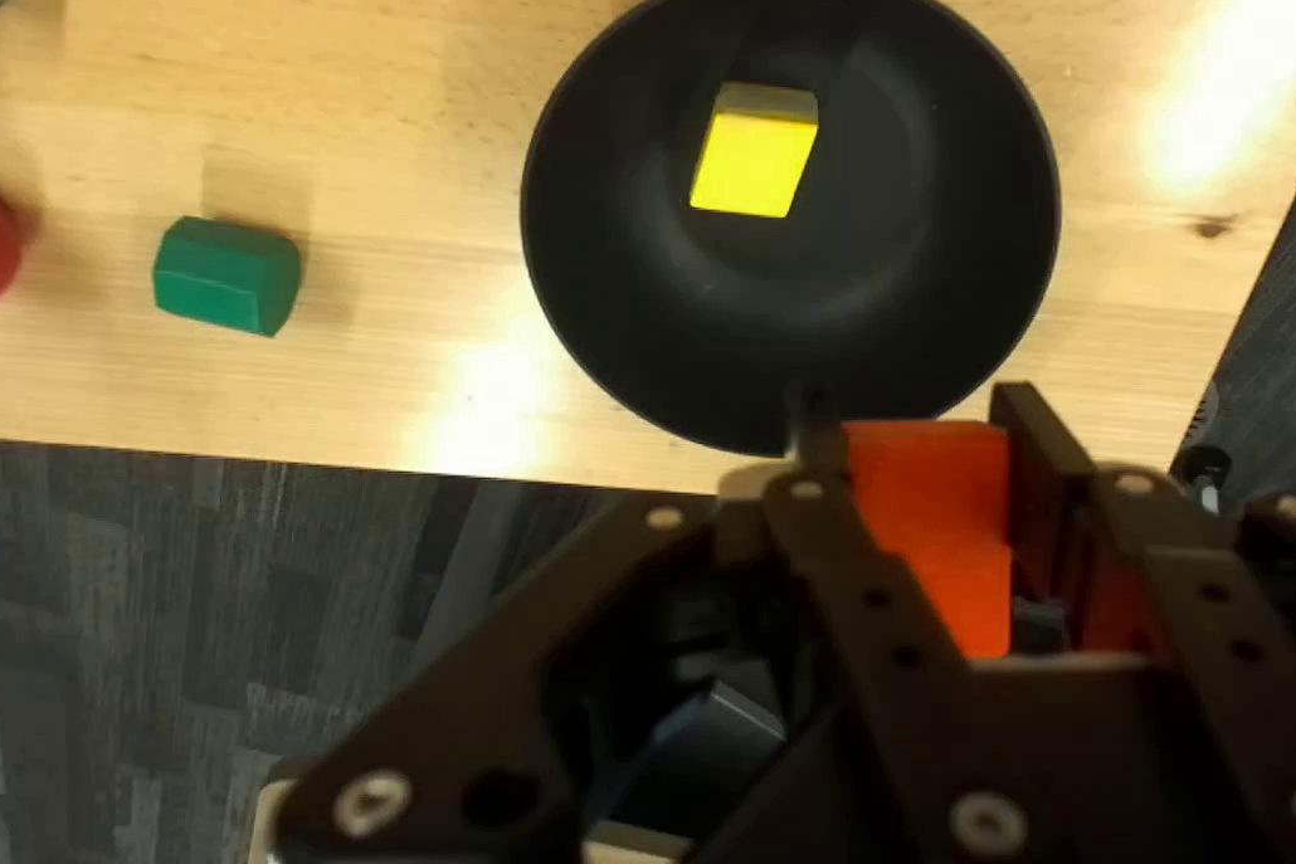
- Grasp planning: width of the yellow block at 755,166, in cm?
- Around 3.3 centimeters
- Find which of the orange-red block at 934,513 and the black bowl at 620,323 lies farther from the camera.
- The black bowl
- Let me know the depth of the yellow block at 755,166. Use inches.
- Around 11.9 inches
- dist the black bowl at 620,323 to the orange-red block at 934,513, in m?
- Around 0.214 meters
